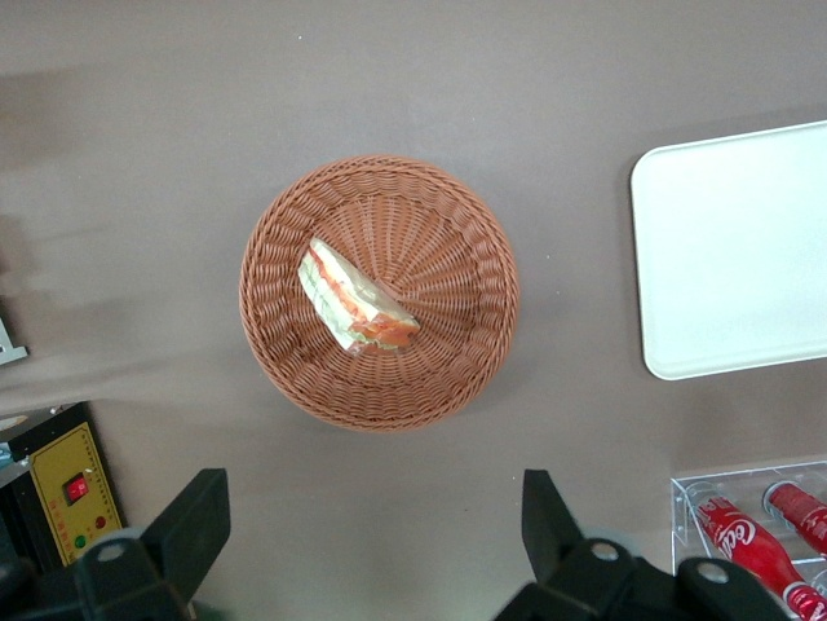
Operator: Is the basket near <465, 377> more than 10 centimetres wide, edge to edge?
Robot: Yes
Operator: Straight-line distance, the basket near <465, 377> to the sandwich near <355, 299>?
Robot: 15.9 centimetres
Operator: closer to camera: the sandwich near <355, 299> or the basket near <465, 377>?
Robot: The sandwich
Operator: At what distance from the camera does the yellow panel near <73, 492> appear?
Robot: 55.5 centimetres
